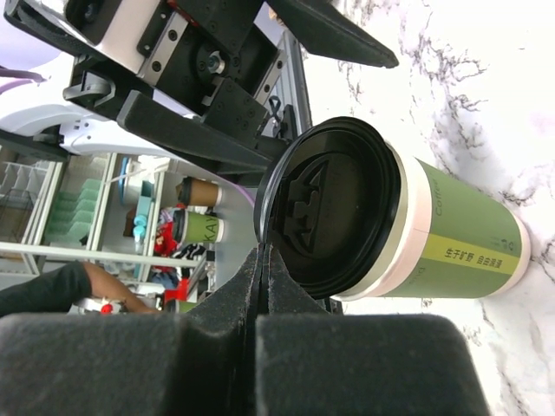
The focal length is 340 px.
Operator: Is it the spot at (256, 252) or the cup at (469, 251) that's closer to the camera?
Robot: The spot at (256, 252) is nearer the lens.
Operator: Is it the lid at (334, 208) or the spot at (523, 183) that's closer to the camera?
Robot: The lid at (334, 208) is nearer the lens.
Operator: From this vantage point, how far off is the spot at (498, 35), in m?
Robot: 0.239 meters.
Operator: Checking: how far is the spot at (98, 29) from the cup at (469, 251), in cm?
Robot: roughly 21.6 centimeters
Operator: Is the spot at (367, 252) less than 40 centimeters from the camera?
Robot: Yep.
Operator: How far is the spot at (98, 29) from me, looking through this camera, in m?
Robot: Its depth is about 0.175 meters.
